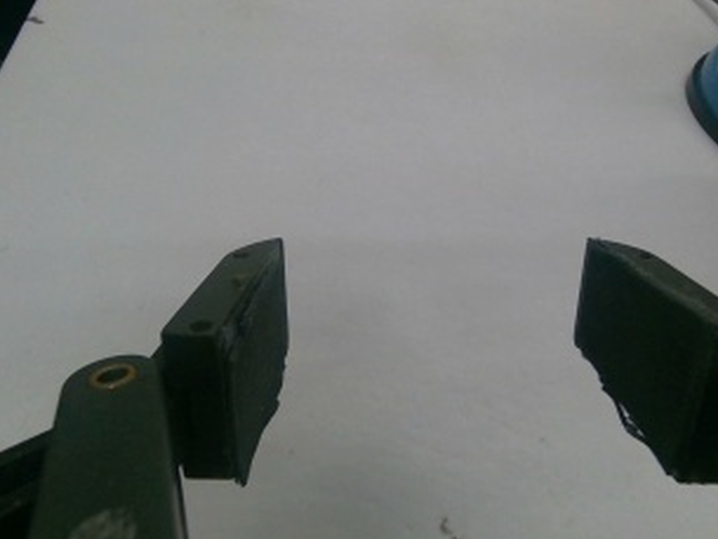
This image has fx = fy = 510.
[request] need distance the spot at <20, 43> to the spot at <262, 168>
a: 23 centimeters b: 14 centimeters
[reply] b
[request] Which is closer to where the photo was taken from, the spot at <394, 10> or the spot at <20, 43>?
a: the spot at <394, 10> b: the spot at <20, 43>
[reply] b
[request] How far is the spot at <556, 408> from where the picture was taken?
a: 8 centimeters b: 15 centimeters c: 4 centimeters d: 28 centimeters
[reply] b
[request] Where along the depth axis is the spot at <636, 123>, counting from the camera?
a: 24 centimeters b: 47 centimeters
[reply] a
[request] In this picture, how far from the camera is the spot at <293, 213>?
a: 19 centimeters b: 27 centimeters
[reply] a
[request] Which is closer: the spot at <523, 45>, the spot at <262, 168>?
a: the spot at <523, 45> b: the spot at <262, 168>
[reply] b
